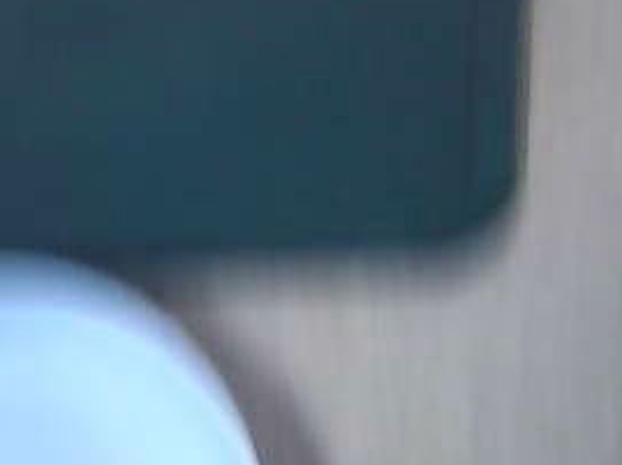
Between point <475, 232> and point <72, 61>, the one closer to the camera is point <475, 232>.
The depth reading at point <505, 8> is 13 inches.
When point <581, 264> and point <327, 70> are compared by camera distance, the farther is point <327, 70>.
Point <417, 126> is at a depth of 13 inches.
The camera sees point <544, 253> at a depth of 12 inches.
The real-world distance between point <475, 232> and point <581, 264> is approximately 1 inch.
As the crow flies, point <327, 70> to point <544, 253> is 4 inches.
